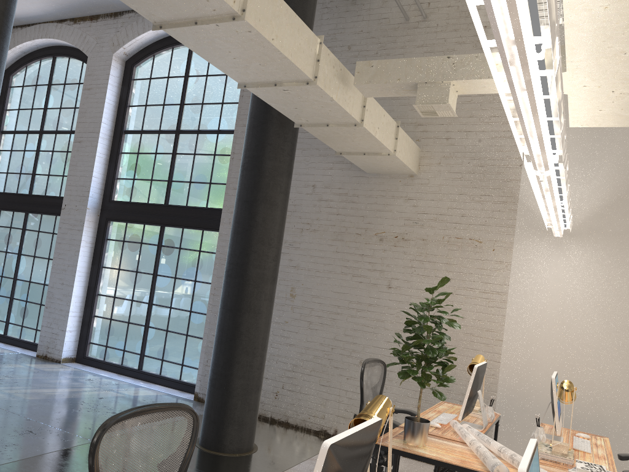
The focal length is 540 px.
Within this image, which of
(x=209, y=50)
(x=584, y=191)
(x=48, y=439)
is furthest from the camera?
(x=584, y=191)

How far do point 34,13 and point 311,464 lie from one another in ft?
27.4

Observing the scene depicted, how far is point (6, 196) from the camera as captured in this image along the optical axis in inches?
373

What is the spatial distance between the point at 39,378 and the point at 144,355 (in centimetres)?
136

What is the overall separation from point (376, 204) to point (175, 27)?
3.53 metres

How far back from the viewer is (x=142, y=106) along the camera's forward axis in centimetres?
840

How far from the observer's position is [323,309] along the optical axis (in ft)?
20.7

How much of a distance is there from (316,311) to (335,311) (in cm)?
24

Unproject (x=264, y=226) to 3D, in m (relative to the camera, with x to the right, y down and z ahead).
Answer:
(-0.48, -0.17, 5.20)

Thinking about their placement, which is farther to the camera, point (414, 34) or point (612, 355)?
point (414, 34)

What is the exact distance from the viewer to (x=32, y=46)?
9492 millimetres

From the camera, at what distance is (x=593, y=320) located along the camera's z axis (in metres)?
5.09

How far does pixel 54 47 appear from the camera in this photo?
30.9ft

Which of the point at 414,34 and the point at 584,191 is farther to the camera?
the point at 414,34

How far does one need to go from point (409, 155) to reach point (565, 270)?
1894 mm

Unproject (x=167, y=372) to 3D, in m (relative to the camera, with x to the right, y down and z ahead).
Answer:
(-2.03, 1.78, 7.55)

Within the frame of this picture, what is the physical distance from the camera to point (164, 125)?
815cm

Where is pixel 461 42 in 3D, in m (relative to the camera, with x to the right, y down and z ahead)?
(1.61, -2.22, 5.99)

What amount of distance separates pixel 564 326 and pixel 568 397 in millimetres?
1638

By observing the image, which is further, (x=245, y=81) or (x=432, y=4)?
(x=432, y=4)

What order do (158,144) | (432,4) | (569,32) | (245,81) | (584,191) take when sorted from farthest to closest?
(158,144) → (432,4) → (584,191) → (245,81) → (569,32)

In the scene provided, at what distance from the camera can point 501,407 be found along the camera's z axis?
5.34 meters

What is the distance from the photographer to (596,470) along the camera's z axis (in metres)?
2.99
